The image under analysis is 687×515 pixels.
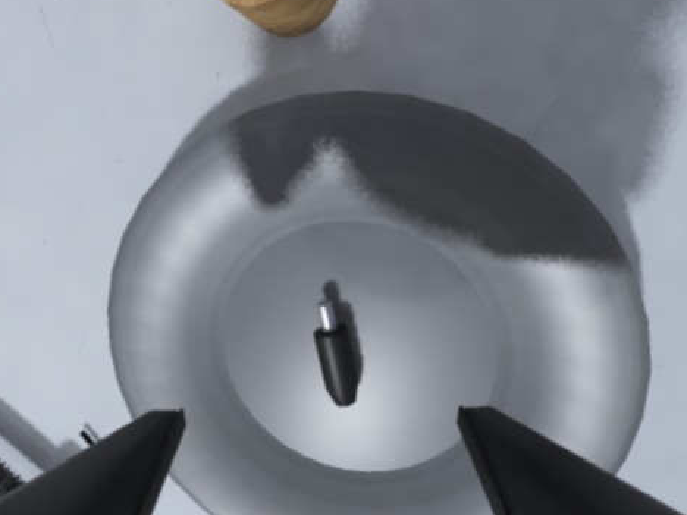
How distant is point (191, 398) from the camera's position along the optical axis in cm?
16.7

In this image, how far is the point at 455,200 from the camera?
0.130 meters

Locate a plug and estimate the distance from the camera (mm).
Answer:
(335,357), 145 mm

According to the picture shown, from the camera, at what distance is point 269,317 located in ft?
0.523

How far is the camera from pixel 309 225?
0.147 metres

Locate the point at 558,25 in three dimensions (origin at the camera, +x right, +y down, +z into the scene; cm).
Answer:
(6.0, -6.5, 12.5)

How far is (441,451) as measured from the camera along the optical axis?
0.530ft

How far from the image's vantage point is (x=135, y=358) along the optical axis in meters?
0.159

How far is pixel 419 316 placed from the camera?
0.149 meters

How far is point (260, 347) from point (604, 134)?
0.134m

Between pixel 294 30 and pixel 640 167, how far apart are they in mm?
110

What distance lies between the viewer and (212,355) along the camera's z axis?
6.53 inches

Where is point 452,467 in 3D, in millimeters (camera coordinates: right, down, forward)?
(41, 80, 160)

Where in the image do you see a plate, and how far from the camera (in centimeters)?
(417, 297), 14.8 centimeters
